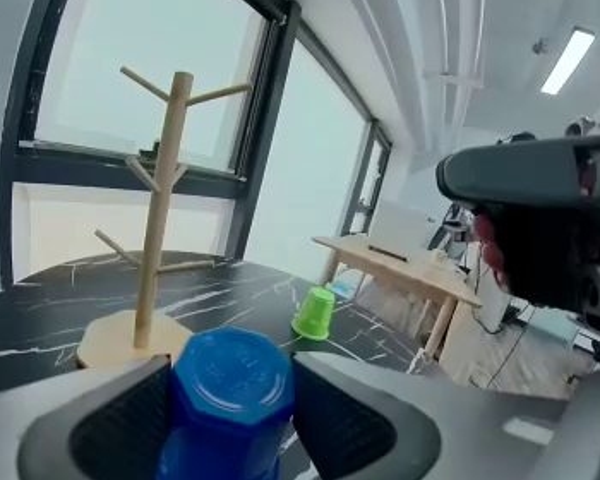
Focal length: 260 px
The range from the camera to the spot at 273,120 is 1.08 m.
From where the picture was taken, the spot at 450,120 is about 2.61 m away.
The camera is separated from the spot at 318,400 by 0.09 m.
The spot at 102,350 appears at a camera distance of 0.24 m.
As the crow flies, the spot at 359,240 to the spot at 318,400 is 1.52 m.
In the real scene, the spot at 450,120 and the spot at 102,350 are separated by 3.35 m, point to point.
